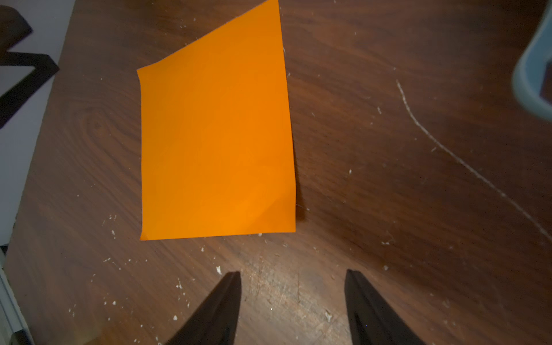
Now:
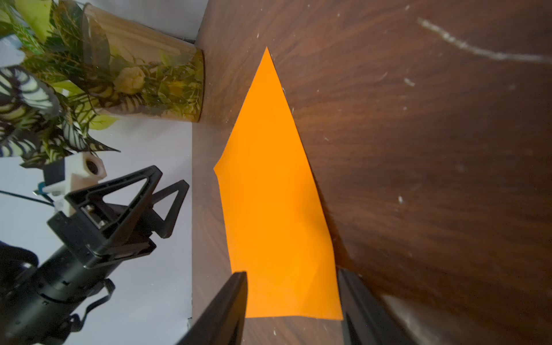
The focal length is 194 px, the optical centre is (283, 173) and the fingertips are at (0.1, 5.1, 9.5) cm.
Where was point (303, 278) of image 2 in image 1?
[256, 208]
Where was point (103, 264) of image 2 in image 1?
out of view
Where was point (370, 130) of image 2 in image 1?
[347, 125]
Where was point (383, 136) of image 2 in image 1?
[354, 133]
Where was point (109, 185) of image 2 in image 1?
out of view
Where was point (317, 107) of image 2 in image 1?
[313, 87]
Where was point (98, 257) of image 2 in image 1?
out of view
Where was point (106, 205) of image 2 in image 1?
out of view
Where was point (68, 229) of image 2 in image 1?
out of view
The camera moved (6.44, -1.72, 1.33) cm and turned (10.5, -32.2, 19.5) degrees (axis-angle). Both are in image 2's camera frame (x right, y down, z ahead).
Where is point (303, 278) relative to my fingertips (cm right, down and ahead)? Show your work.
Same point in image 1: (256, 208)
Lens distortion: small
With the camera's turn undone = (256, 208) rotated by (-10.5, 32.2, -19.5) degrees = (394, 240)
Shift in x = 394 - 303 = 91 px
Pixels from centre = 394 - 283 = 111 px
Depth = (focal length × move right - pixels from centre × move ahead) / shift = (194 × 6.44 - 111 × 1.33) / 91 = (1249.36 - 147.63) / 91 = 1101.73 / 91 = 12.1 cm
Right of the camera ≈ 1.2 cm
Down from the camera ≈ 6.1 cm
From the fingertips = (right, down, depth) - fingertips = (1.2, 6.1, 12.1) - (0.1, 5.1, 9.5) = (1.1, 1.0, 2.6) cm
Between the fingers? no
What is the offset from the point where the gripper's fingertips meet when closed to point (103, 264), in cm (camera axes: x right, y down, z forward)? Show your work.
Same point in image 1: out of view, so can't triangulate
Depth ≈ 19.9 cm
Right of the camera ≈ -18.6 cm
Down from the camera ≈ 8.8 cm
From the fingertips = (right, down, depth) - fingertips = (-18.6, 8.8, 19.9) - (0.1, 5.1, 9.5) = (-18.7, 3.7, 10.4) cm
Between the fingers? no
